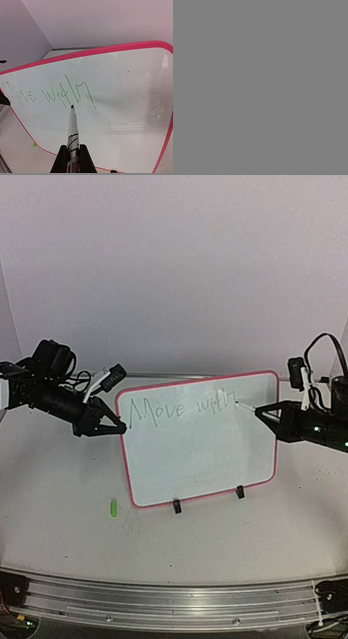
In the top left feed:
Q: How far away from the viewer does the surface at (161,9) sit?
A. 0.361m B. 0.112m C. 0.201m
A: A. 0.361m
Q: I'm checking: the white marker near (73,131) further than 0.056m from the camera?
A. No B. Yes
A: B. Yes
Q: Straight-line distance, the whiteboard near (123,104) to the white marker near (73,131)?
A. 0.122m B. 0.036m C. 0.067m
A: C. 0.067m
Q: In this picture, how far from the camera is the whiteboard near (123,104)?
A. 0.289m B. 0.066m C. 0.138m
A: C. 0.138m
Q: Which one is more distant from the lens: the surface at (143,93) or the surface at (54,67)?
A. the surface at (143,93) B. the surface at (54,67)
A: B. the surface at (54,67)
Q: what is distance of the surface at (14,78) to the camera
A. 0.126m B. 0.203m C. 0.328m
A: B. 0.203m
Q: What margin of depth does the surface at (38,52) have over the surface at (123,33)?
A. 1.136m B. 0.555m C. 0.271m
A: C. 0.271m
